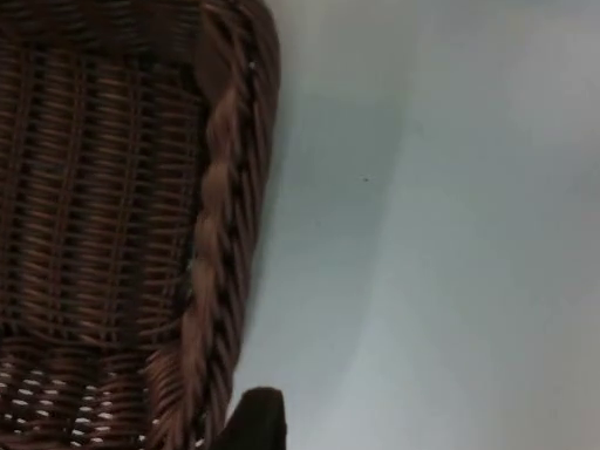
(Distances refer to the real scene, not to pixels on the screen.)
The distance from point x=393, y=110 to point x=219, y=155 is 0.084 m.
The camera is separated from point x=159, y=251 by 0.299 m.
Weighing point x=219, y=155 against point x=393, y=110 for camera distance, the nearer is point x=219, y=155.
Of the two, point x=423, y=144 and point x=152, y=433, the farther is point x=423, y=144.
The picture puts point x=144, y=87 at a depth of 0.297 m.
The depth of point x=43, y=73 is 0.304 m.
